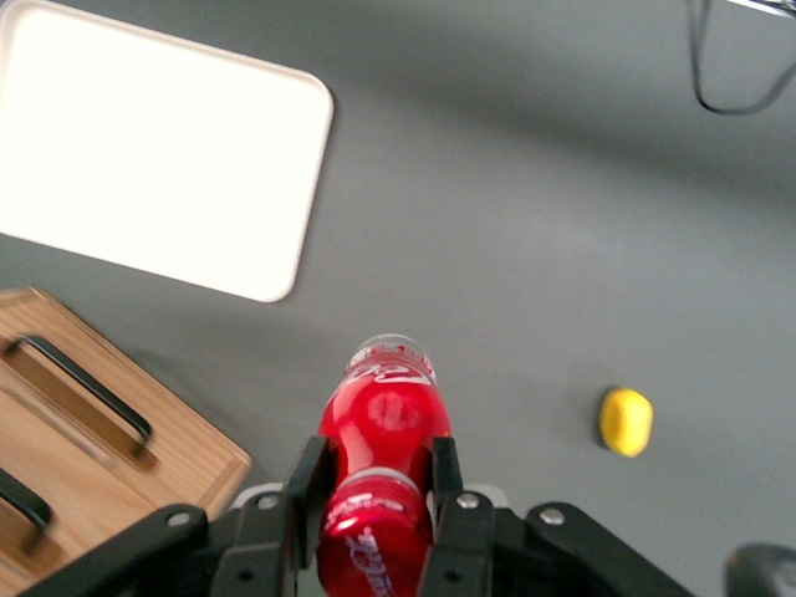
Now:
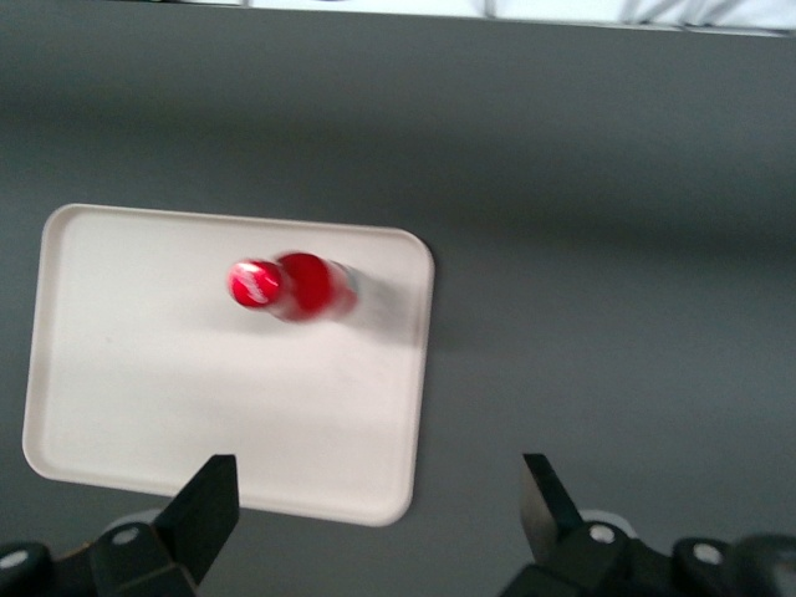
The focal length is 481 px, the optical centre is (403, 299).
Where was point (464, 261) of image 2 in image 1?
[367, 118]
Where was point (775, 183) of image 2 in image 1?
[612, 100]
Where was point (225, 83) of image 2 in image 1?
out of view
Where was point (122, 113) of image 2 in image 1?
out of view
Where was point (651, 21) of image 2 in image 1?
out of view
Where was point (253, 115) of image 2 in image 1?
out of view
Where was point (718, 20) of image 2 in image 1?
out of view
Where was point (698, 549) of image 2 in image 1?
on the gripper
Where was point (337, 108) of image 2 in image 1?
out of view
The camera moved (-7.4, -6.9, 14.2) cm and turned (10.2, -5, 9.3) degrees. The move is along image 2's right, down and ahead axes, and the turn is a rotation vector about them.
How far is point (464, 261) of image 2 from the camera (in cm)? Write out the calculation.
Same point in image 1: (367, 118)
Lens distortion: small
Corrected for the turn = (367, 118) rotated by (-10.2, 5, -9.3) degrees = (389, 215)
Parallax in x = 389 - 464 = -75 px
Pixels from centre = 389 - 403 = -14 px
Depth = (focal length * move right - pixels from centre * move ahead) / parallax = (481 * (-7.4) - (-14) * 14.2) / (-75) = (-3559.4 - (-198.8)) / (-75) = -3360.6 / (-75) = 44.8 cm
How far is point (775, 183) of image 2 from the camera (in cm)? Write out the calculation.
Same point in image 1: (612, 100)
Lens distortion: small
Corrected for the turn = (612, 100) rotated by (-10.2, 5, -9.3) degrees = (621, 155)
Parallax in x = 621 - 775 = -154 px
Pixels from centre = 621 - 403 = 218 px
Depth = (focal length * move right - pixels from centre * move ahead) / parallax = (481 * (-7.4) - 218 * 14.2) / (-154) = (-3559.4 - 3095.6) / (-154) = -6655 / (-154) = 43.2 cm
